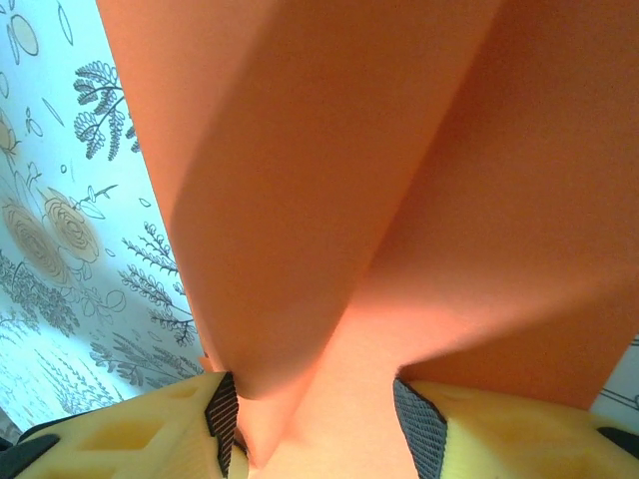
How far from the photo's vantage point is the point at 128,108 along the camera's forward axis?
0.09 metres

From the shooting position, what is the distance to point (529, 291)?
2.47 inches

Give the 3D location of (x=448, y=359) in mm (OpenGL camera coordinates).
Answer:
(26, -24, -79)

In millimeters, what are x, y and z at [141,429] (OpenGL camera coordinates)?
(-33, -34, -70)

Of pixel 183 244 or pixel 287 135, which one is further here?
pixel 183 244

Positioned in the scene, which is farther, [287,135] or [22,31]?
[22,31]

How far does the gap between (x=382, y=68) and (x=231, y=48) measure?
0.03 meters

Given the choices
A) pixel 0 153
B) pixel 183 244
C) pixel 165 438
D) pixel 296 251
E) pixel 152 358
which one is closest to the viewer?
pixel 165 438

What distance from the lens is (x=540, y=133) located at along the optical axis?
0.167ft

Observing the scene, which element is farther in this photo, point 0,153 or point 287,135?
point 0,153

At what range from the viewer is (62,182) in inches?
4.84

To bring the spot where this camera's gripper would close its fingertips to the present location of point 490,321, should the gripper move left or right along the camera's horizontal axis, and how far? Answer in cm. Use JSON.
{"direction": "right", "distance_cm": 2.9}

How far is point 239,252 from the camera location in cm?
9.3

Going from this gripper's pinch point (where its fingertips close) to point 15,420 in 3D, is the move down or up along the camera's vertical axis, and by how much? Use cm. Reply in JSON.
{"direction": "down", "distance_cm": 21.4}

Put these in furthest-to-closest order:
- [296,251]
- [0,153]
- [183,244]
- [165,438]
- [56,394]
[56,394] → [0,153] → [183,244] → [296,251] → [165,438]

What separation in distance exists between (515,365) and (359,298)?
1.24 inches

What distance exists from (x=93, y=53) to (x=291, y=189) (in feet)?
0.18

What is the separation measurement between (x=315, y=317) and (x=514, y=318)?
0.142 feet

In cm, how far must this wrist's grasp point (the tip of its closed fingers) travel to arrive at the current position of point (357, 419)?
1.9

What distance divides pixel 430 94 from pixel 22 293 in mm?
240

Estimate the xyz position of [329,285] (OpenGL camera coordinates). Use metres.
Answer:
(0.002, -0.010, -0.084)

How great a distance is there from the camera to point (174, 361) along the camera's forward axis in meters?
0.15

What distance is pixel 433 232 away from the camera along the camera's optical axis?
6.6 centimetres

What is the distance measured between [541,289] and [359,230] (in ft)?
0.10

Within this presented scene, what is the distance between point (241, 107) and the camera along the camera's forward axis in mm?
72

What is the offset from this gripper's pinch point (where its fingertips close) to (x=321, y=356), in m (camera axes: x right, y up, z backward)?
(-0.001, 0.006, -0.005)

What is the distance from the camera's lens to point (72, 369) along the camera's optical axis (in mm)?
236
